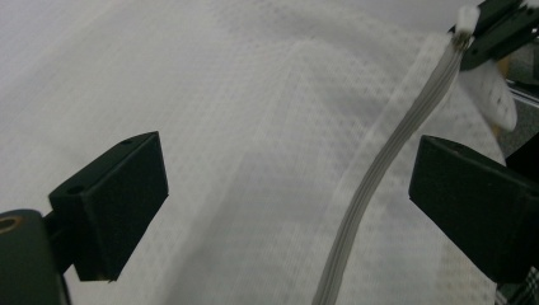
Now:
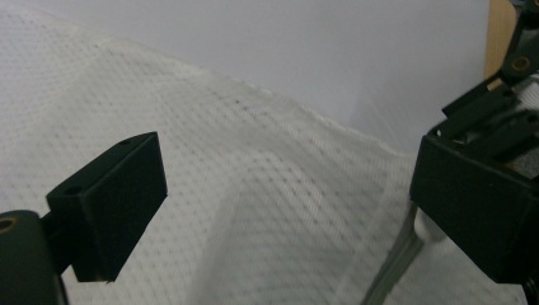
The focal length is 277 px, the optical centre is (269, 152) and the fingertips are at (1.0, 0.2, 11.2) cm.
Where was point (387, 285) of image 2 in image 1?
[406, 133]
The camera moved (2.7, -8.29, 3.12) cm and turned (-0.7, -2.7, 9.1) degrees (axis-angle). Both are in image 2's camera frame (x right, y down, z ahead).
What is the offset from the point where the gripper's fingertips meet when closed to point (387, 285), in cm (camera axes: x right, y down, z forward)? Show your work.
Match in image 1: (406, 133)
Lens distortion: small
Corrected for the turn = (406, 133) rotated by (0.7, 2.7, -9.1) degrees = (418, 106)
Parallax in y = 106 − 285 = -179 px
Pixels from centre = 106 − 152 = -46 px
Depth = (focal length × move down − pixels from centre × move ahead) / parallax = (277 × (-8.29) − (-46) × 3.12) / (-179) = (-2296.33 − (-143.52)) / (-179) = -2152.81 / (-179) = 12.0 cm
Right of the camera = (x − centre x) × depth / focal length = (387 − 269) × 12.0 / 277 = 5.1 cm
Down from the camera = (y − centre y) × depth / focal length = (285 − 152) × 12.0 / 277 = 5.8 cm
Offset = (right, down, depth) − fingertips = (5.1, 5.8, 12.0) − (1.0, 0.2, 11.2) = (4.1, 5.6, 0.8) cm
Would closing now pinch that exact spot? no
